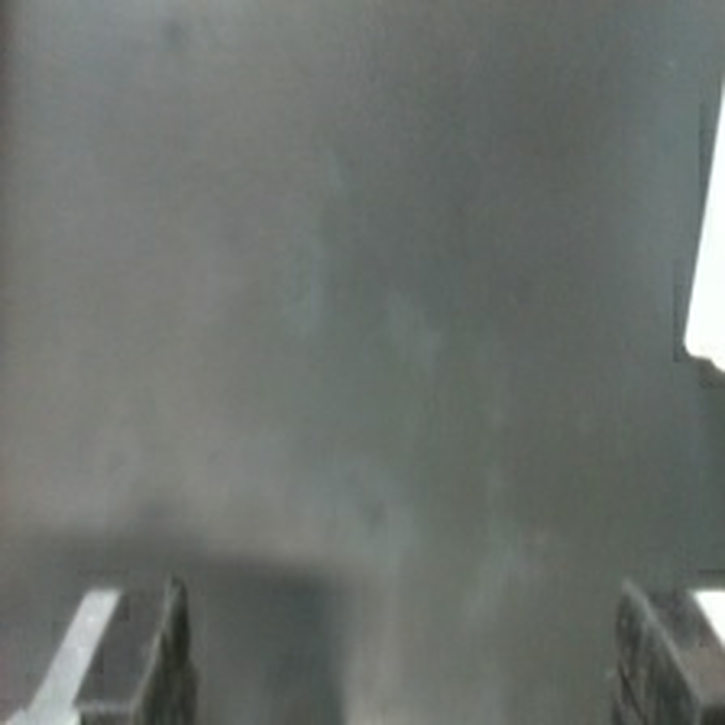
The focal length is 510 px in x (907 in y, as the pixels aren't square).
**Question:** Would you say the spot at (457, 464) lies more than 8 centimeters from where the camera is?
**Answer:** yes

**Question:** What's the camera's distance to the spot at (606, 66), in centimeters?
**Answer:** 13.3

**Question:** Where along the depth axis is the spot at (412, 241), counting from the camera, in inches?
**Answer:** 5.2

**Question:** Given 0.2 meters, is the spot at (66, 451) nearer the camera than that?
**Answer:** yes

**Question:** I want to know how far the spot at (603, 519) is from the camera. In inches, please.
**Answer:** 5.9

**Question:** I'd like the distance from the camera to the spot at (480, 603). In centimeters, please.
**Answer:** 14.7

